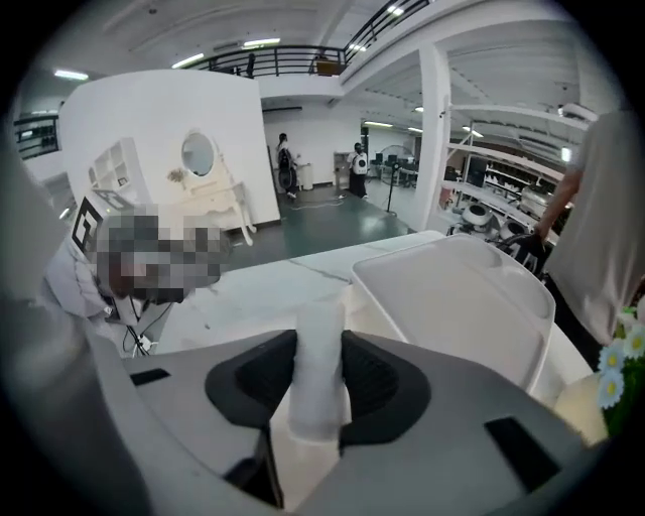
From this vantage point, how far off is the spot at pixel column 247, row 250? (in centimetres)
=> About 185.2 cm
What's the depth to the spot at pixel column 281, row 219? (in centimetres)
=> About 259.0 cm
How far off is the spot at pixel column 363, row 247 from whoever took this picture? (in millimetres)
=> About 357 mm
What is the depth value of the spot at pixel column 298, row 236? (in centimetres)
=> About 207.5 cm
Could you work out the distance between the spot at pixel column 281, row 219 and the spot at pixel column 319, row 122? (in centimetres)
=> About 355.8 cm
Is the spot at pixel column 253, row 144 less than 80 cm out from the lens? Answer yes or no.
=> No
